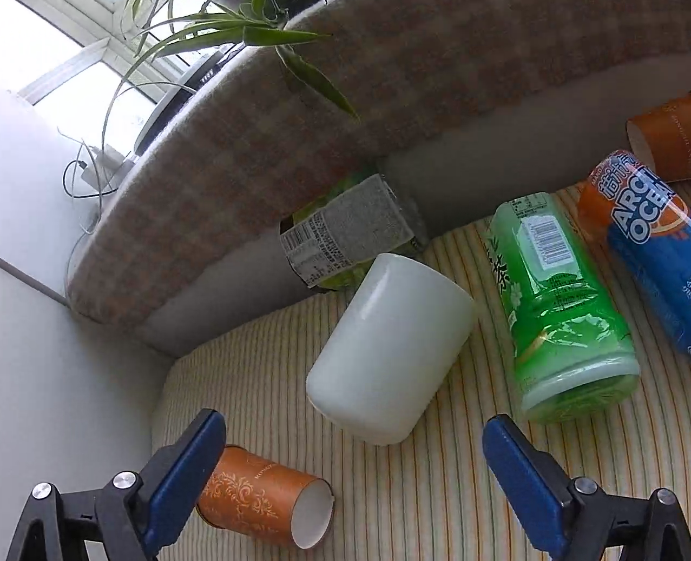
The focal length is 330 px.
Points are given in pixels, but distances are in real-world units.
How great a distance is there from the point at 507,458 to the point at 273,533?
6.26 inches

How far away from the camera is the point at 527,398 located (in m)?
0.128

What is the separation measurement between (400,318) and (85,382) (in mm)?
478

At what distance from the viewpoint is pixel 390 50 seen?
7.38 inches

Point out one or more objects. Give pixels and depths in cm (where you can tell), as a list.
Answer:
- blue bottle (673,261)
- green bottle (558,310): 12.8 cm
- carton (348,231): 23.9 cm
- white cup (392,355): 16.3 cm

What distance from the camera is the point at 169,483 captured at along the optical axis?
0.063 metres

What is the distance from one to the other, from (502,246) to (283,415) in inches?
8.53

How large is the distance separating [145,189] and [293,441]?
26.0 centimetres

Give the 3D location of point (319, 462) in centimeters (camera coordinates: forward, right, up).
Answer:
(22.3, -2.0, -13.6)

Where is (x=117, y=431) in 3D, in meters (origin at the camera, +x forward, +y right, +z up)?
(0.375, -0.346, -0.215)

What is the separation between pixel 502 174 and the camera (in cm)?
26.4

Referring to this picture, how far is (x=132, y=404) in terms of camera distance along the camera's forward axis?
420mm

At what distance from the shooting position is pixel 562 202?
0.217 m

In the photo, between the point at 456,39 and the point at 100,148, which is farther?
the point at 100,148

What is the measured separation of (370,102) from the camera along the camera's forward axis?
0.220 metres

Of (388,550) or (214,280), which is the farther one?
(214,280)

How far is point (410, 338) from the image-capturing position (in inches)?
6.46

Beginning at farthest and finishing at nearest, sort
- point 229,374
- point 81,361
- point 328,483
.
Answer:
point 81,361 → point 229,374 → point 328,483
